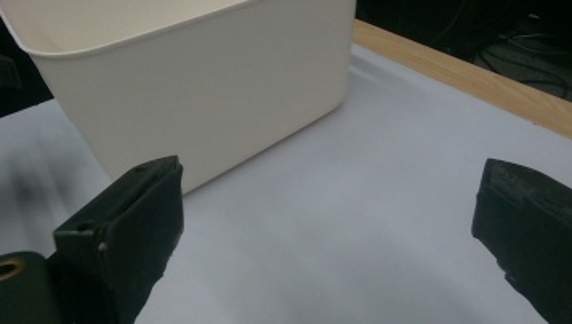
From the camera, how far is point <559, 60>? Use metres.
1.53 metres
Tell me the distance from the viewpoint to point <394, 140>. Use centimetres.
33 centimetres
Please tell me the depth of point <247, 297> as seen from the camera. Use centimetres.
24 centimetres
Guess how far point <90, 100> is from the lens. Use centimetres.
20 centimetres
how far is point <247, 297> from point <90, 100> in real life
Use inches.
6 inches
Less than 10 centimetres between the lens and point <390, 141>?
Nope
